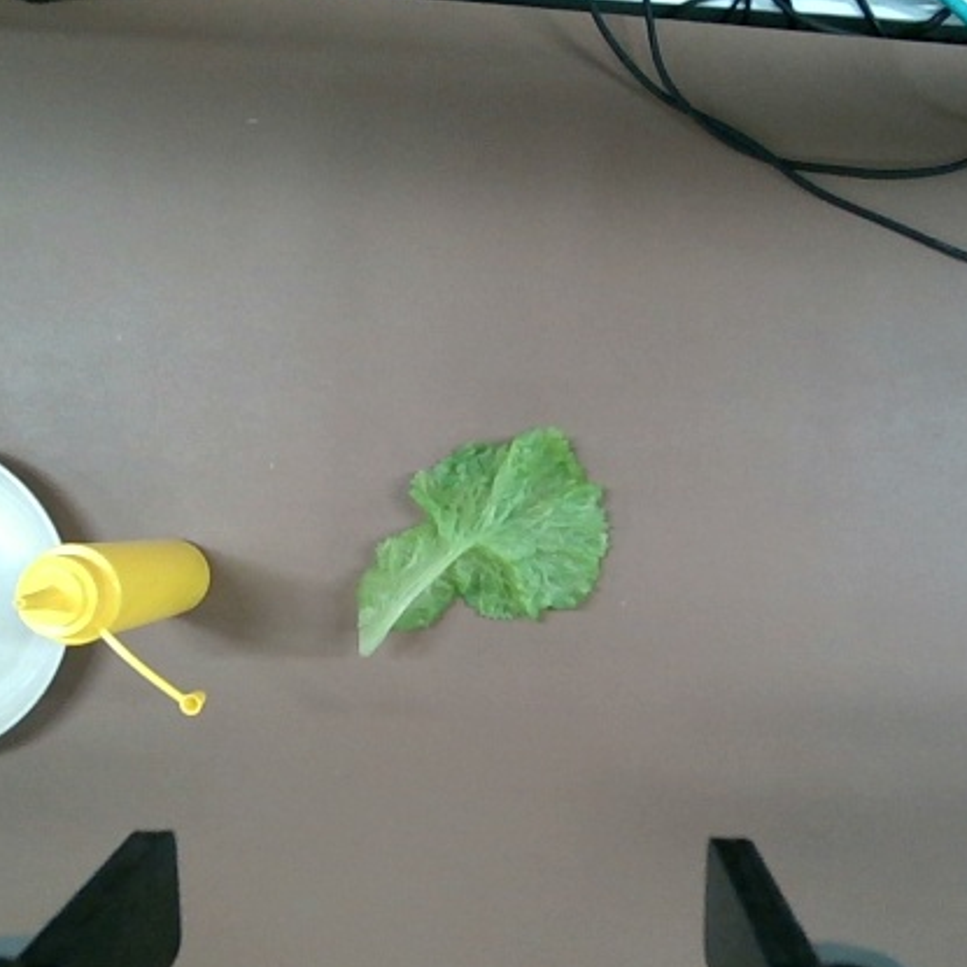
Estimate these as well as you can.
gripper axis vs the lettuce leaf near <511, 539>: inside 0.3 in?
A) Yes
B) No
B
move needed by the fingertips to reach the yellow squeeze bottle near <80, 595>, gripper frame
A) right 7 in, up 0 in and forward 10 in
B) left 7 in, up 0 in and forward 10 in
B
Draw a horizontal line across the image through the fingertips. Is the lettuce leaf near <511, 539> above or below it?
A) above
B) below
A
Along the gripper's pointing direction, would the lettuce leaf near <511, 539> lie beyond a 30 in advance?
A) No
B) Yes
A
